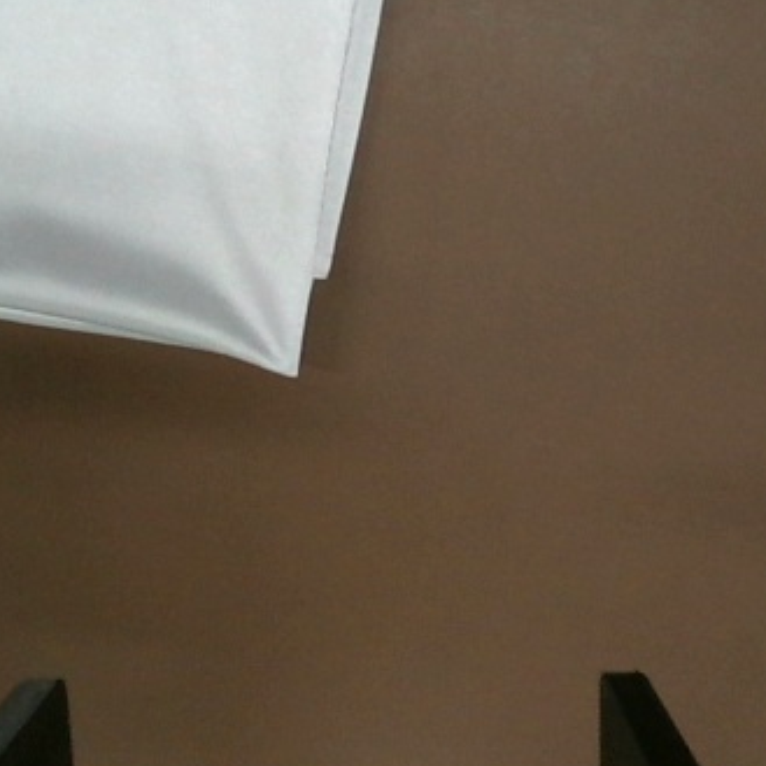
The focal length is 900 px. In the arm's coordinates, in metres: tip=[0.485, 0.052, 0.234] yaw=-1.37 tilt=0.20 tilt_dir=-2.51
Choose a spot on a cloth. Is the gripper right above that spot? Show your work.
Cloth: pixel (10, 57)
Going straight down, the gripper lands at: (318, 335)
Error right in the picture ≈ -0.113 m
Error up in the picture ≈ 0.117 m
Picture right, in the arm's axes = (cos(yaw), sin(yaw)) = (cos(-1.37), sin(-1.37)) = (0.199, -0.980)
Picture up, in the arm's axes = (-sin(yaw), cos(yaw)) = (0.980, 0.199)
Move = error right * picture right + error up * picture up = -0.113 * (0.199, -0.980) + 0.117 * (0.980, 0.199) = (0.092, 0.134) m
New position = tip + move = (0.485, 0.052) + (0.092, 0.134) = (0.577, 0.186) m
Distance to move = sqrt(0.092^2 + 0.134^2) = 0.163 m
Lined up (within 0.02 m)? 0.163 >= 0.02, so no
